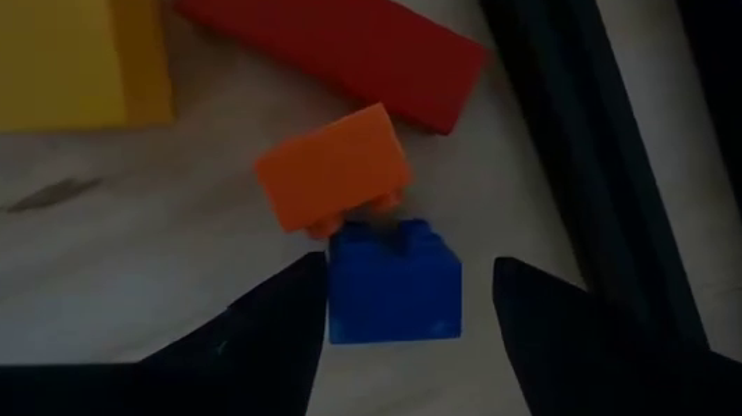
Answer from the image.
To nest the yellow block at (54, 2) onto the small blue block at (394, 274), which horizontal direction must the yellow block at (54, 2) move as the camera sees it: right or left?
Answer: right
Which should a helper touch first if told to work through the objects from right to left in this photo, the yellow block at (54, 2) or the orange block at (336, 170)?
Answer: the orange block
